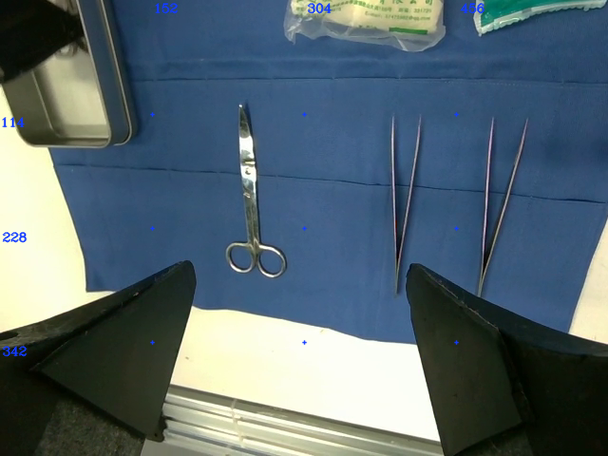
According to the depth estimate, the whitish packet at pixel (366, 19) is 19.8 cm from the camera.
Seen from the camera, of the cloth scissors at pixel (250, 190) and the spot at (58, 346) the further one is the cloth scissors at pixel (250, 190).
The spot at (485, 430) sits 8.1 cm from the camera.
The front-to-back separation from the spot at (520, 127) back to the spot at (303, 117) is 3.3 cm.
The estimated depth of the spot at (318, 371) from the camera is 34.3 cm.
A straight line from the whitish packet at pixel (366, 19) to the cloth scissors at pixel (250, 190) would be 14.0 cm long.
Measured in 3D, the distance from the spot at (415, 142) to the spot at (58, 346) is 21.2 cm.
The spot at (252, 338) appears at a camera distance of 35.0 cm.
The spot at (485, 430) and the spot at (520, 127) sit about 18.6 cm from each other.
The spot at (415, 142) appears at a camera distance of 23.3 cm.
